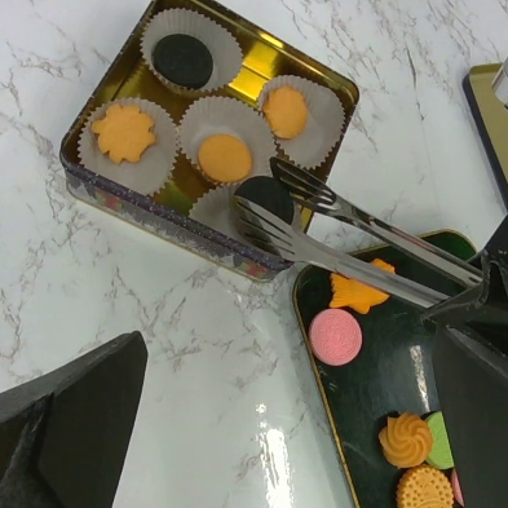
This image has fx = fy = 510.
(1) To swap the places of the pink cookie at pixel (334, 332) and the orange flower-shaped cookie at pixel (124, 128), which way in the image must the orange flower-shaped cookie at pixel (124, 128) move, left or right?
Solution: right
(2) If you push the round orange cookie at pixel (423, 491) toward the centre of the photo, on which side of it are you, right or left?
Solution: right
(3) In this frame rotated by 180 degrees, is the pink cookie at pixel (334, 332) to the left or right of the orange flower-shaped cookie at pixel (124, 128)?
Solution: left
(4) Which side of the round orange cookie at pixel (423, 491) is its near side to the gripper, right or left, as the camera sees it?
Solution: left
